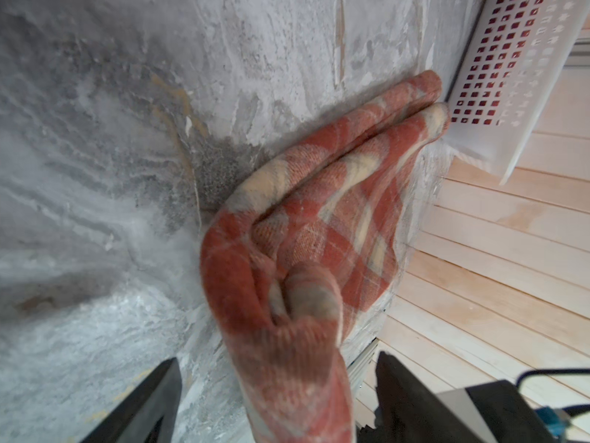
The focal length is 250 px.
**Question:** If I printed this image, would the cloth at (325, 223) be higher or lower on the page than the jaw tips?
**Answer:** higher

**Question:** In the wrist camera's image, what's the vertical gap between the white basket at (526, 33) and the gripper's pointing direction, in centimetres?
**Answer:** 14.7 up

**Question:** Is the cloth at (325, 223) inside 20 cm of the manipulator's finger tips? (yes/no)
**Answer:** yes

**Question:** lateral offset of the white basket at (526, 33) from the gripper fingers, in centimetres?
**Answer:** 29.2 right

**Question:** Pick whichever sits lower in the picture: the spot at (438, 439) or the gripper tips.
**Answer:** the spot at (438, 439)

